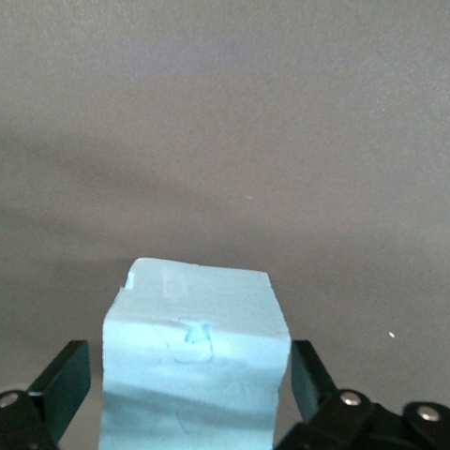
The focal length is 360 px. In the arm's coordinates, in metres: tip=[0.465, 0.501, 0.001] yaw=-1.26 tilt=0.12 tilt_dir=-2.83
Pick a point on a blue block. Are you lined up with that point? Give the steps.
Blue block: pixel (196, 360)
Where the gripper would land: (182, 358)
Offset right in the image ≈ 0.007 m
Offset up in the image ≈ 0.025 m
Image right, in the arm's axes = (cos(yaw), sin(yaw)) = (cos(-1.26), sin(-1.26)) = (0.306, -0.952)
Image up, in the arm's axes = (-sin(yaw), cos(yaw)) = (0.952, 0.306)
Move = offset right × image right + offset up × image up = 0.007 × (0.306, -0.952) + 0.025 × (0.952, 0.306) = (0.026, 0.001) m
New position = tip + move = (0.465, 0.501) + (0.026, 0.001) = (0.491, 0.502) m
Length of the move = √(0.026² + 0.001²) = 0.026 m
Lined up (within 0.02 m)? 0.026 ≥ 0.02, so no
